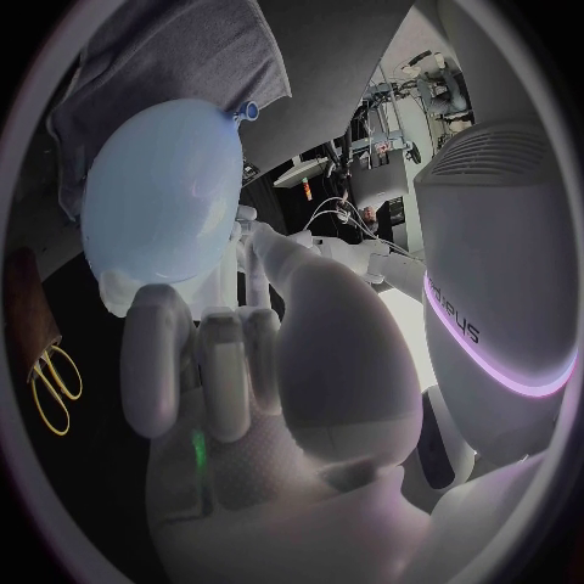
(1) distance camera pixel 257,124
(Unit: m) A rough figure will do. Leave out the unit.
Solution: 0.30
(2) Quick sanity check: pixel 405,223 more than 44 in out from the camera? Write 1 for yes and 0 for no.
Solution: 1
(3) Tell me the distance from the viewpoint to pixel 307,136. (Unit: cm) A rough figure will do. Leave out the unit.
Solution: 44
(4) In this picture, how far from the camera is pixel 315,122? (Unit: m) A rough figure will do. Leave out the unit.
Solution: 0.37
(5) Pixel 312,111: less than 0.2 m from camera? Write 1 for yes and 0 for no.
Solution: 0
